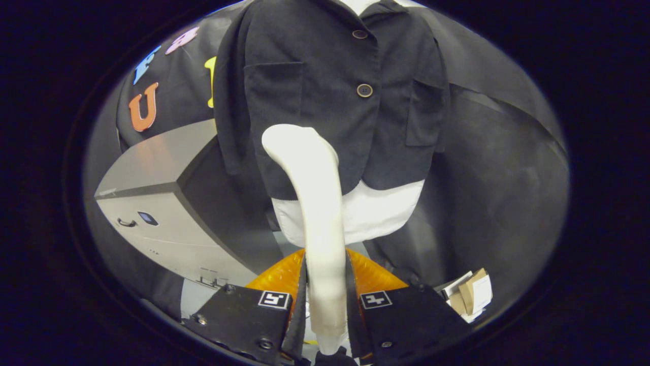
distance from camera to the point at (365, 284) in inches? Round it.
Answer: 3 in.
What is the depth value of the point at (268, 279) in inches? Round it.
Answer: 3 in.
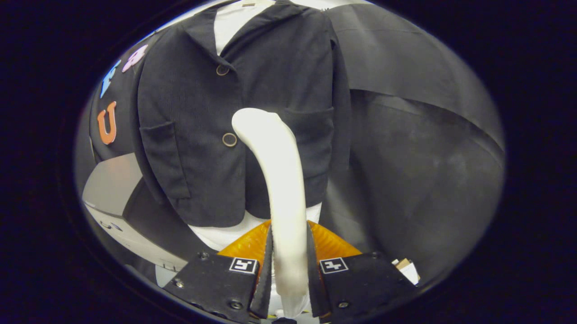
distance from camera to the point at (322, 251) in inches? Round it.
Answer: 3 in.
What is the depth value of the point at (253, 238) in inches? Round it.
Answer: 4 in.
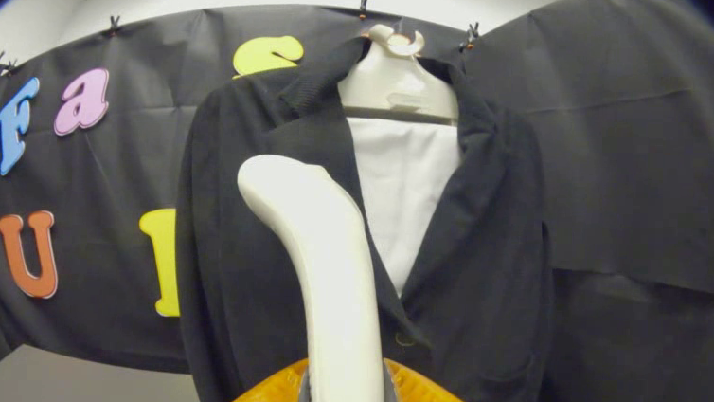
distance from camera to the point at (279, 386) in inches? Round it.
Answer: 4 in.
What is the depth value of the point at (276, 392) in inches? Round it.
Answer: 3 in.
